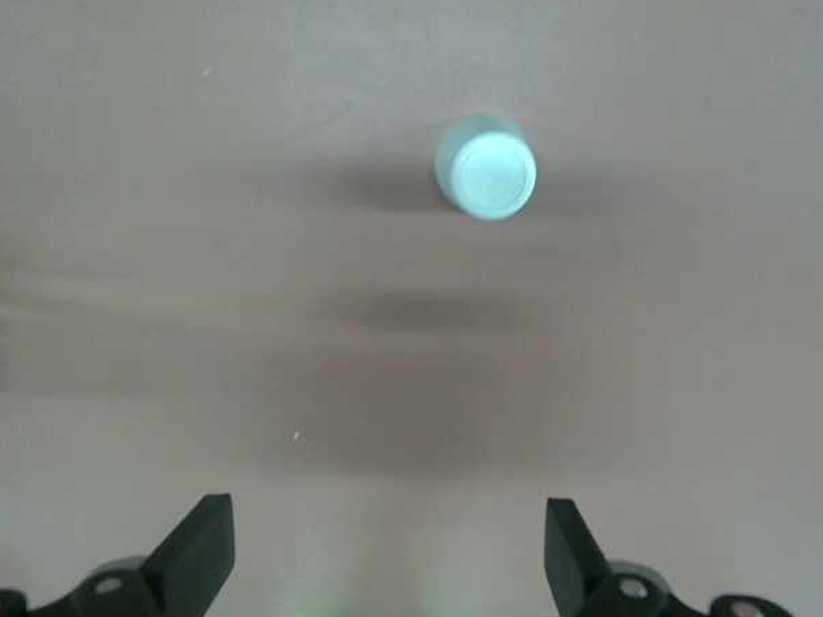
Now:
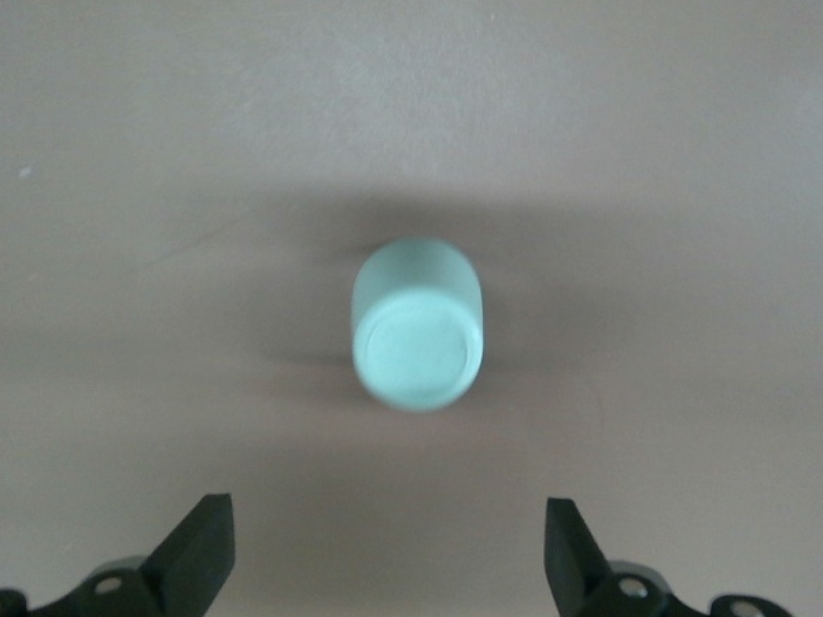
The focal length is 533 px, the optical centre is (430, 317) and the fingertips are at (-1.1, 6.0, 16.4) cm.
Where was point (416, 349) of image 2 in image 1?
[492, 173]
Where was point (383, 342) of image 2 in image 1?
[469, 168]
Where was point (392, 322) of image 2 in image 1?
[477, 154]
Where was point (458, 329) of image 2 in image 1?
[521, 161]
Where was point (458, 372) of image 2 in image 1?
[520, 189]
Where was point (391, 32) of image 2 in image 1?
out of view
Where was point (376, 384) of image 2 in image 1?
[464, 197]
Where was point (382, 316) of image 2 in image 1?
[470, 151]
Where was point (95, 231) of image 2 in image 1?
[253, 114]
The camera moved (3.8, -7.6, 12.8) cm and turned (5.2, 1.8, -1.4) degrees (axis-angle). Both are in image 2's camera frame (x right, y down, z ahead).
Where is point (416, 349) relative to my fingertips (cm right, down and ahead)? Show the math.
In image 1: (492, 173)
Lens distortion: small
With the camera's turn undone = (492, 173) rotated by (-5.2, -1.8, 1.4) degrees = (477, 225)
Parallax in y = 225 - 349 = -124 px
Pixels from centre = 225 - 317 = -92 px
Depth = (focal length * move down - pixels from centre * move ahead) / parallax = (533 * (-7.6) - (-92) * 12.8) / (-124) = (-4050.8 - (-1177.6)) / (-124) = -2873.2 / (-124) = 23.2 cm
Right of the camera = (x - centre x) * depth / focal length = (416 - 430) * 23.2 / 533 = -0.6 cm
Down from the camera = (y - centre y) * depth / focal length = (349 - 317) * 23.2 / 533 = 1.4 cm
From the fingertips = (right, down, depth) - fingertips = (-0.6, 1.4, 23.2) - (-1.1, 6.0, 16.4) = (0.5, -4.6, 6.8) cm
Would the fingertips close on that exact spot? no
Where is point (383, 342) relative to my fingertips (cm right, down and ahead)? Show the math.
In image 1: (469, 168)
Lens distortion: small
With the camera's turn undone = (469, 168) rotated by (-5.2, -1.8, 1.4) degrees = (455, 220)
Parallax in y = 220 - 342 = -122 px
Pixels from centre = 220 - 317 = -97 px
Depth = (focal length * move down - pixels from centre * move ahead) / parallax = (533 * (-7.6) - (-97) * 12.8) / (-122) = (-4050.8 - (-1241.6)) / (-122) = -2809.2 / (-122) = 23.0 cm
Right of the camera = (x - centre x) * depth / focal length = (383 - 430) * 23.0 / 533 = -2.0 cm
Down from the camera = (y - centre y) * depth / focal length = (342 - 317) * 23.0 / 533 = 1.1 cm
From the fingertips = (right, down, depth) - fingertips = (-2.0, 1.1, 23.0) - (-1.1, 6.0, 16.4) = (-0.9, -4.9, 6.6) cm
Would the fingertips close on that exact spot? no
